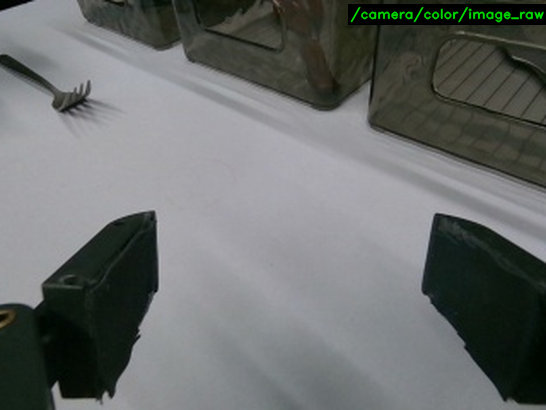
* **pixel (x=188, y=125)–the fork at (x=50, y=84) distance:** 14.8 cm.
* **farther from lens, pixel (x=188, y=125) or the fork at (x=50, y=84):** The fork at (x=50, y=84).
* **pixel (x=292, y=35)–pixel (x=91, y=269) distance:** 19.3 cm.
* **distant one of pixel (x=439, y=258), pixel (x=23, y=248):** Pixel (x=23, y=248).
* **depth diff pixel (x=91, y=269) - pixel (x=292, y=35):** -15.1 cm.
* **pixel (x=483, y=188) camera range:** 18.2 cm.
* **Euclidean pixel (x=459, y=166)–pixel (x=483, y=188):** 1.8 cm.
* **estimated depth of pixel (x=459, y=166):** 19.4 cm.
